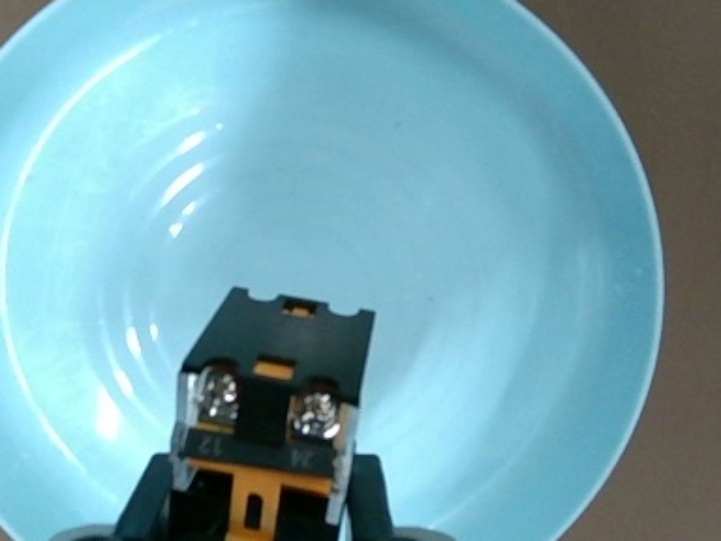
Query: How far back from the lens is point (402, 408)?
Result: 201 millimetres
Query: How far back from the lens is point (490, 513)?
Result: 207 millimetres
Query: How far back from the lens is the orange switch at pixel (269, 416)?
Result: 122 millimetres
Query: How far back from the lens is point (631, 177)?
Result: 176 millimetres
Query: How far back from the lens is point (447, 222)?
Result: 188 millimetres
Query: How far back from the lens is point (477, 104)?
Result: 179 millimetres
